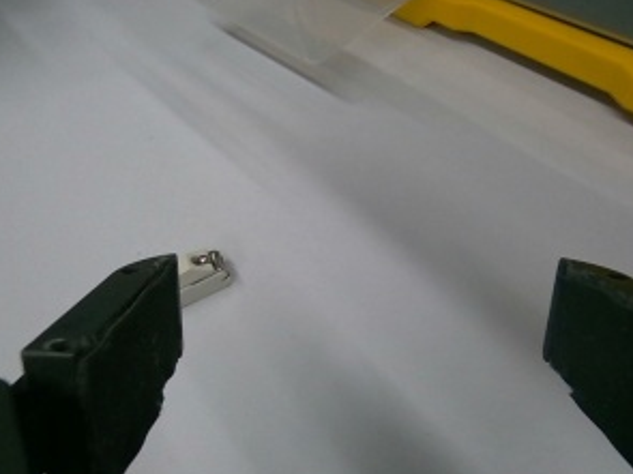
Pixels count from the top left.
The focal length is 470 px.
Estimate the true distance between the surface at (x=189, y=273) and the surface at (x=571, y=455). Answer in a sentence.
The surface at (x=189, y=273) and the surface at (x=571, y=455) sit about 13.7 cm from each other.
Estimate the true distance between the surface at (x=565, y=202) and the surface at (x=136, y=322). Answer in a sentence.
The surface at (x=565, y=202) and the surface at (x=136, y=322) sit about 17.0 cm from each other.
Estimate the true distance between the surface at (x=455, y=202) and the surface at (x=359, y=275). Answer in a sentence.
The surface at (x=455, y=202) and the surface at (x=359, y=275) sit about 5.2 cm from each other.
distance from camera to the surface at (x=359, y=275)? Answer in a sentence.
In camera coordinates, the surface at (x=359, y=275) has a depth of 17.8 cm.
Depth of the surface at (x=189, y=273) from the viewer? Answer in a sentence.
The depth at the surface at (x=189, y=273) is 17.4 cm.
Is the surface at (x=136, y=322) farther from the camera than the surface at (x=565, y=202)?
No.
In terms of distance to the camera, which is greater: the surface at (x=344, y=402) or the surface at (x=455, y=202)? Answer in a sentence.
In terms of distance to the camera, between the surface at (x=344, y=402) and the surface at (x=455, y=202) the larger belongs to the surface at (x=455, y=202).
